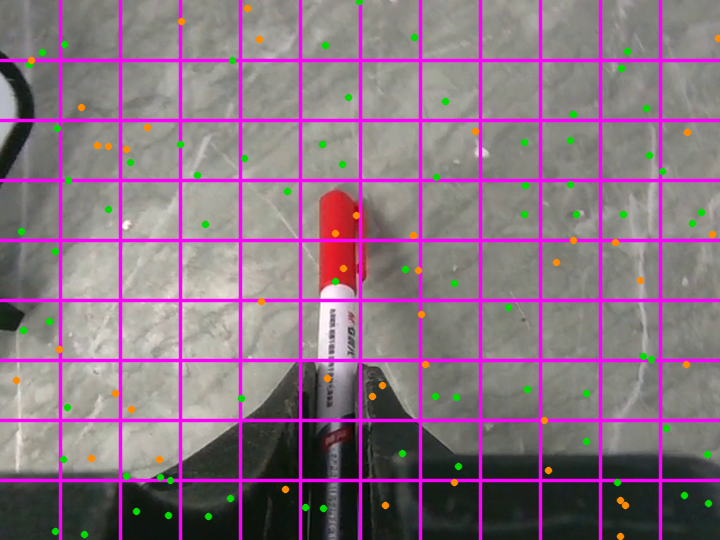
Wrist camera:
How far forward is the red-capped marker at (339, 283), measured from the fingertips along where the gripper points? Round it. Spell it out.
Three centimetres

